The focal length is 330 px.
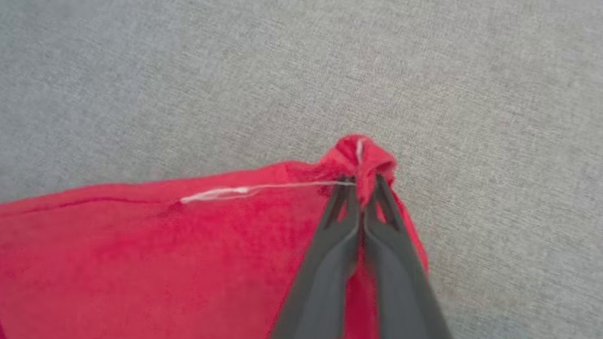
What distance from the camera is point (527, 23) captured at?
16.5 centimetres

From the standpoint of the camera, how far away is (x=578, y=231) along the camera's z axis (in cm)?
14.0

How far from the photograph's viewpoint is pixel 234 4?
0.656 ft

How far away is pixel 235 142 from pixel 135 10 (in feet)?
0.376

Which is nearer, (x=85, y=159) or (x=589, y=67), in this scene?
(x=589, y=67)

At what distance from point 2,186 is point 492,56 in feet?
0.954

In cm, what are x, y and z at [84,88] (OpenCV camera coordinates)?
(-12.8, -4.9, 20.8)

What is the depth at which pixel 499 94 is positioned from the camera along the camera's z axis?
6.21 inches

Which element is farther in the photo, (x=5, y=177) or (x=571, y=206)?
(x=5, y=177)

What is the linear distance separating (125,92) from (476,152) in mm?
198

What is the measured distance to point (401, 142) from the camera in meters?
0.162

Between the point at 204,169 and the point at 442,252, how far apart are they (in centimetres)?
12.7

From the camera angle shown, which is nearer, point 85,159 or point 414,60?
point 414,60

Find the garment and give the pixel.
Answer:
(156, 264)

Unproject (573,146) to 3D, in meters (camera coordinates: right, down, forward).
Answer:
(0.136, -0.011, 0.146)

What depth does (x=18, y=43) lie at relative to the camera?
8.98 inches

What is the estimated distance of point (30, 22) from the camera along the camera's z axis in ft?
0.753

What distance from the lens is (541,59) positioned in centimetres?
15.8
